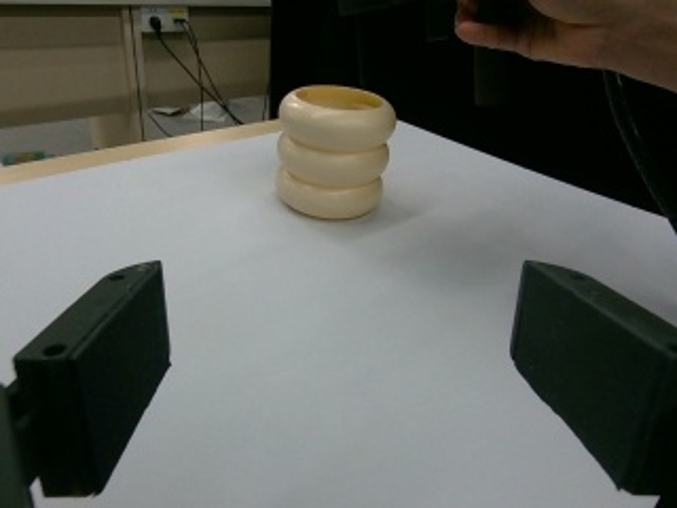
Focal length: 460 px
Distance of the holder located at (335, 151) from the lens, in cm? About 38.2 cm.
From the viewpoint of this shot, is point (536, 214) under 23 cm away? Nope.
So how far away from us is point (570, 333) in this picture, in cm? Its depth is about 8.8 cm.
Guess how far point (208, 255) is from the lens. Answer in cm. 35.2 cm.
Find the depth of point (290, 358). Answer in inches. Estimated at 10.8 in.
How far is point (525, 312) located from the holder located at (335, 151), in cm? approx 29.9 cm
